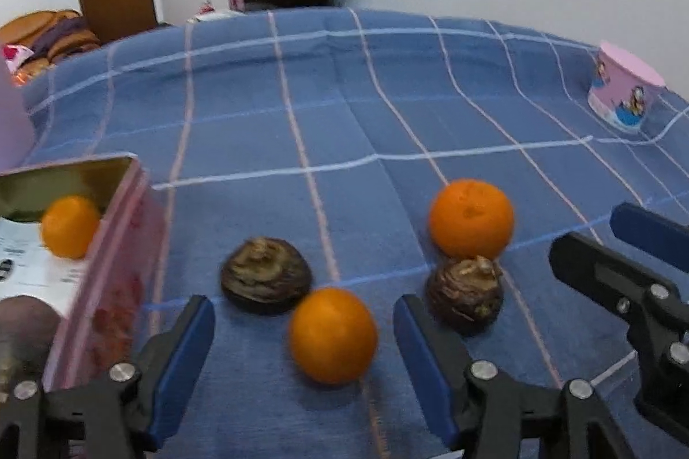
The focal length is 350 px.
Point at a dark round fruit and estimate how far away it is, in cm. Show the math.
Pixel: (266, 276)
Edge pixels: (235, 304), (296, 249)
Apparent span = sqrt((296 - 235)^2 + (304 - 249)^2) = 82 px
Actual span: about 3.6 cm
Depth = focal length * actual span / apparent span = 350 * 3.6 / 82 = 15.4 cm
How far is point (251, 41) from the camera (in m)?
0.32
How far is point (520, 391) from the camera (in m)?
0.06
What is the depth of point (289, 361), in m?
0.14
